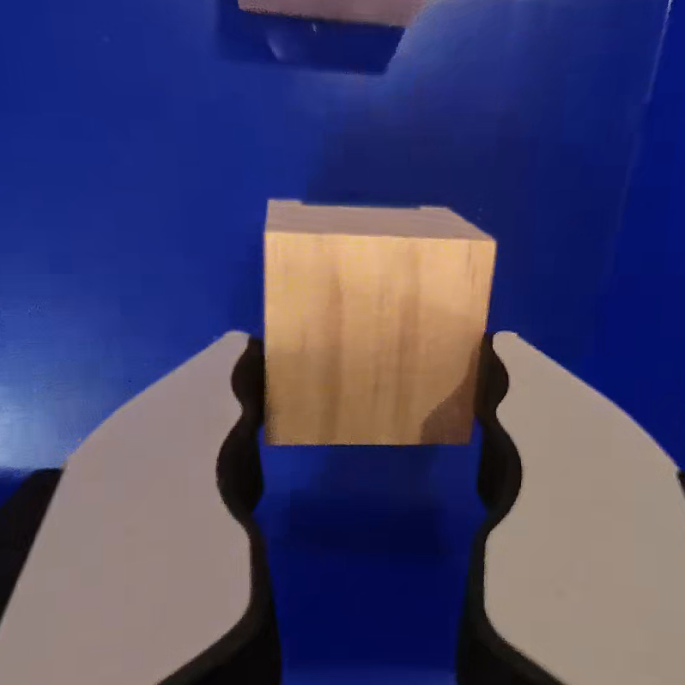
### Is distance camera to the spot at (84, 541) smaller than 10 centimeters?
yep

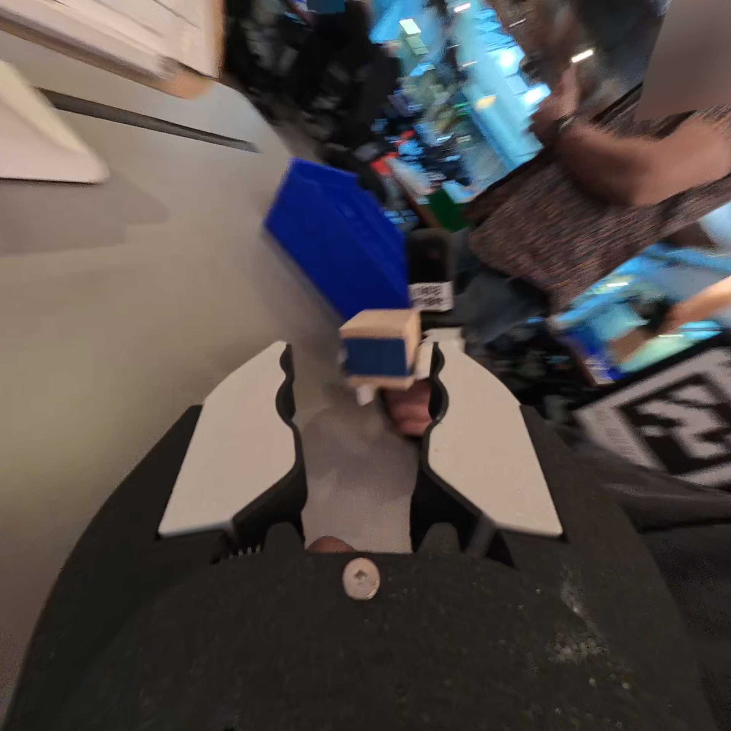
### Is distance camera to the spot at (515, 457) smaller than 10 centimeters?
yep

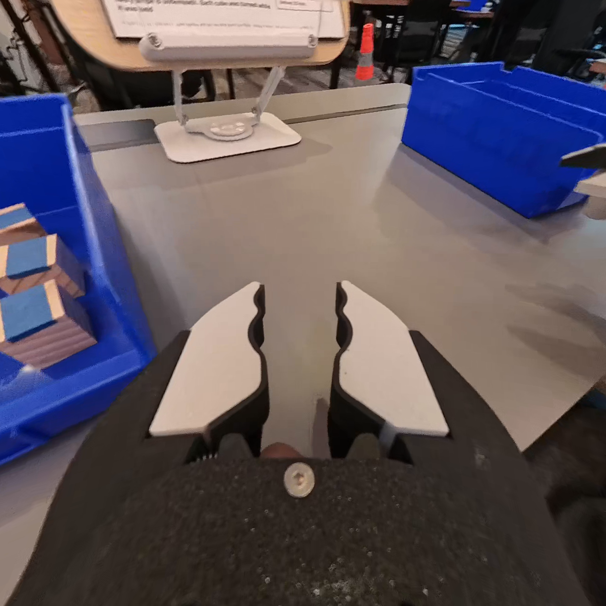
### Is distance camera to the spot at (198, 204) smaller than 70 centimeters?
yep

